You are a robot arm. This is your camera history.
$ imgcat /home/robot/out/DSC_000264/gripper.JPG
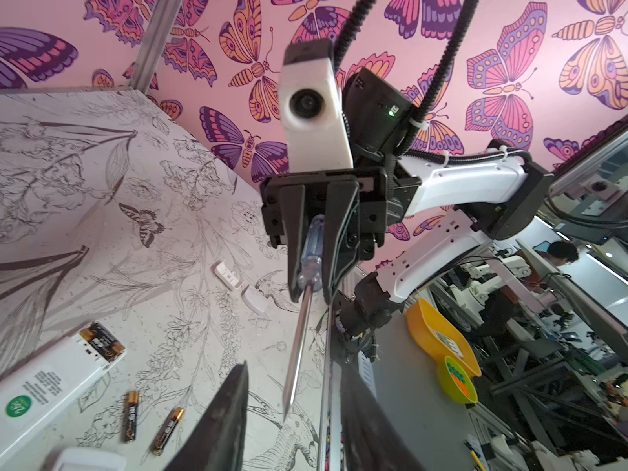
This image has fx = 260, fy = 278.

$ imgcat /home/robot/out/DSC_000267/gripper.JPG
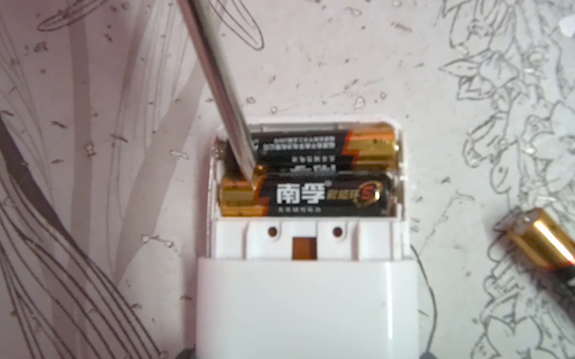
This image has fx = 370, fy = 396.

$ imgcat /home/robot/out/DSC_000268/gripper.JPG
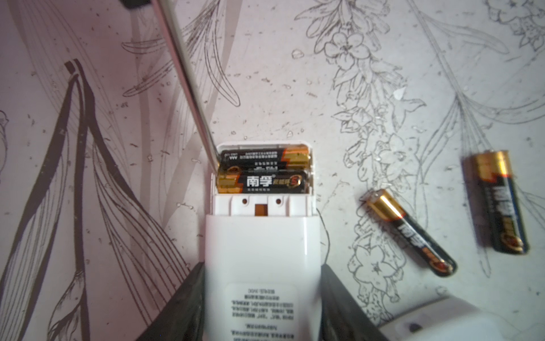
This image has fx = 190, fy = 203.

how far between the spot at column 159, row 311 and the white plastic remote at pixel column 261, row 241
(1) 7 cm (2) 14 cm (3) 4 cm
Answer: 1
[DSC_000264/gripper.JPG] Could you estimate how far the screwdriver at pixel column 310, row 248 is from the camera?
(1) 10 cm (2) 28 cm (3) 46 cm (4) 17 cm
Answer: 4
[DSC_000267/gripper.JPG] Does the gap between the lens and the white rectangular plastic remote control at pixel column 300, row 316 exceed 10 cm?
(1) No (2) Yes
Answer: 1
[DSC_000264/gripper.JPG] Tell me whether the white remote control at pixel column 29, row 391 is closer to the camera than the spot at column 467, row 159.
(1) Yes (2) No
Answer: 1
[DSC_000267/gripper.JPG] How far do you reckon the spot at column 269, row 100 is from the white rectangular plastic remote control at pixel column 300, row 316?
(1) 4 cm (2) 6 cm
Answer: 2
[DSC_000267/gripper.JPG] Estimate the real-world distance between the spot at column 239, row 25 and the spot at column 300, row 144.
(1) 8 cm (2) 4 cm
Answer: 2
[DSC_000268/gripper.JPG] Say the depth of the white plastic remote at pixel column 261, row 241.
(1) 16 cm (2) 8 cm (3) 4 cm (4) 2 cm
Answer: 2
